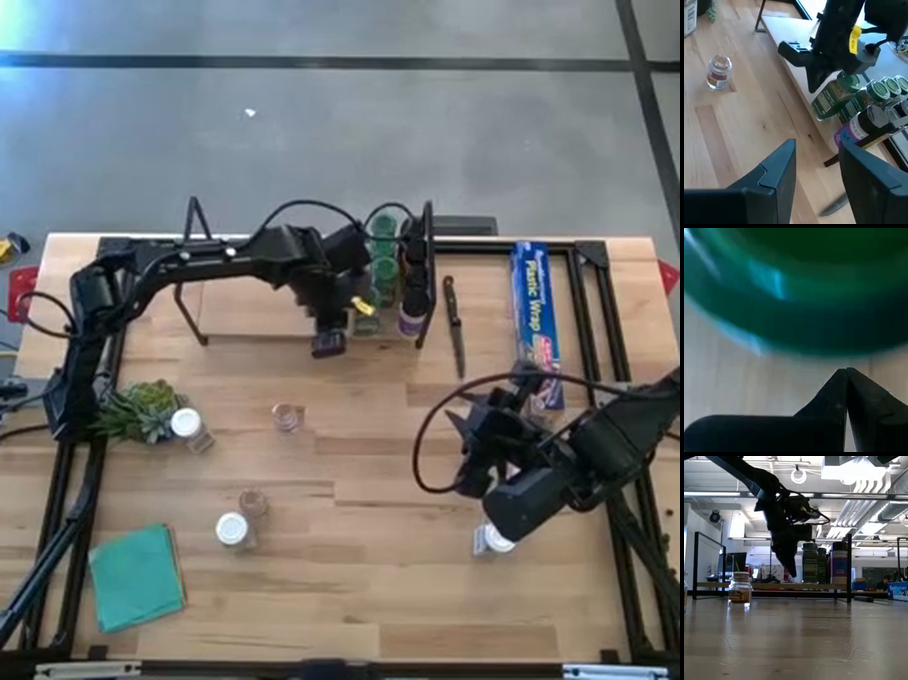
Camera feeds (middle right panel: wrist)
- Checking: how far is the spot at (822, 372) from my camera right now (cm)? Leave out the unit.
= 12.6
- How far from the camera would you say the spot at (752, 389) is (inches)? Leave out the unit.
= 5.1
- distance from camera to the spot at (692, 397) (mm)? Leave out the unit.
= 135
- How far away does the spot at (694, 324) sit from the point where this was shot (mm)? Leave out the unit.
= 135
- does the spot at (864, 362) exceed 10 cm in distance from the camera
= yes
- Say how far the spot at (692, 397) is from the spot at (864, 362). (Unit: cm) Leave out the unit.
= 12.7
